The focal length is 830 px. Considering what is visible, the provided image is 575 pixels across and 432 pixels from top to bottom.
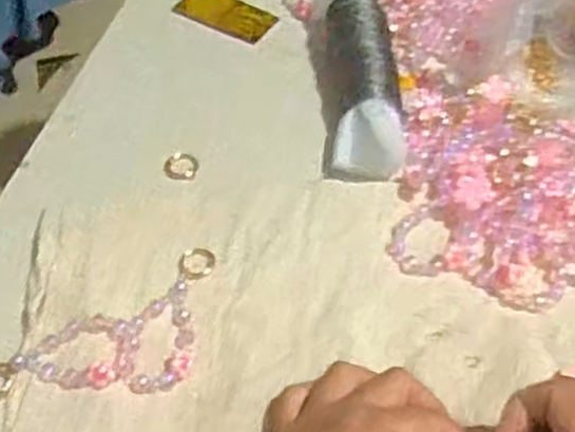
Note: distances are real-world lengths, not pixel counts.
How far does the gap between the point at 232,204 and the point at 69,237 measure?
10.8 centimetres

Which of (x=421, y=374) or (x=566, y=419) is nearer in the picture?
(x=566, y=419)

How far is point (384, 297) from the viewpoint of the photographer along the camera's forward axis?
19.67 inches

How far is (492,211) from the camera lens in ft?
1.701

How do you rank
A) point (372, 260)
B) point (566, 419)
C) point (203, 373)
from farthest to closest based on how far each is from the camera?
point (372, 260), point (203, 373), point (566, 419)

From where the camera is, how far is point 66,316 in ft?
1.585

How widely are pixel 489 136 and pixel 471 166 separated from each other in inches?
1.10

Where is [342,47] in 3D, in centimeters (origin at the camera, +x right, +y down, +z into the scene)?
(3.9, -12.2, 60.4)

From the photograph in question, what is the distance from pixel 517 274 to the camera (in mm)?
504

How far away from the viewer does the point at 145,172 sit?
560mm

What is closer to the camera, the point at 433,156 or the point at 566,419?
the point at 566,419

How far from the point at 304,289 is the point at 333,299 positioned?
0.061 ft

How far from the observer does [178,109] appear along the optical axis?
0.601 m

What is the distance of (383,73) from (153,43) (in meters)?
0.186

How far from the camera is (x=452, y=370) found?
0.470 meters

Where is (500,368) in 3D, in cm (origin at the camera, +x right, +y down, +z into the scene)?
(11.8, 8.5, 46.9)

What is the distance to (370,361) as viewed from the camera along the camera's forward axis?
47.2 cm

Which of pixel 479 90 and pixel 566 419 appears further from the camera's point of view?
pixel 479 90

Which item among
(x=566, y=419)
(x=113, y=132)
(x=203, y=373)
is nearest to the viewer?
(x=566, y=419)

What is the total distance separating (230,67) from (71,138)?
0.137 metres

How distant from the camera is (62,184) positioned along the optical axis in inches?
21.45

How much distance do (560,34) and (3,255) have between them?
421mm

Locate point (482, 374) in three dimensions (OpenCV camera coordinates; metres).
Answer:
(0.108, 0.088, 0.468)
